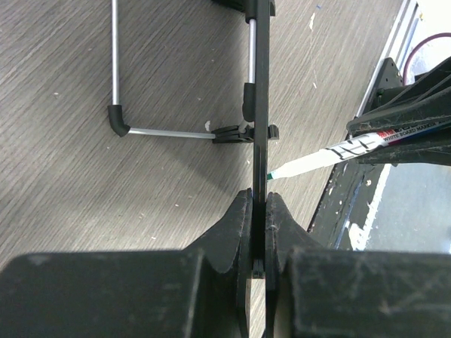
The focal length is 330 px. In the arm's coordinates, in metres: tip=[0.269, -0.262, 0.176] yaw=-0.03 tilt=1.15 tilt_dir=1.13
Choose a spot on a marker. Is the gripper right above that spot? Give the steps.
Marker: at (361, 145)
Spot straight below the gripper: (130, 198)
Error right in the image: about 0.058 m
Error up in the image: about 0.029 m
Image right, in the arm's axes = (cos(yaw), sin(yaw)) = (cos(-0.03), sin(-0.03)) = (1.000, -0.030)
Image up, in the arm's axes = (-sin(yaw), cos(yaw)) = (0.030, 1.000)
Move = error right * image right + error up * image up = 0.058 * (1.000, -0.030) + 0.029 * (0.030, 1.000) = (0.059, 0.027) m
Goal = tip + move = (0.269, -0.262) + (0.059, 0.027) = (0.328, -0.235) m
Distance to move = sqrt(0.059^2 + 0.027^2) = 0.065 m
Lined up (within 0.02 m)? 0.065 >= 0.02, so no
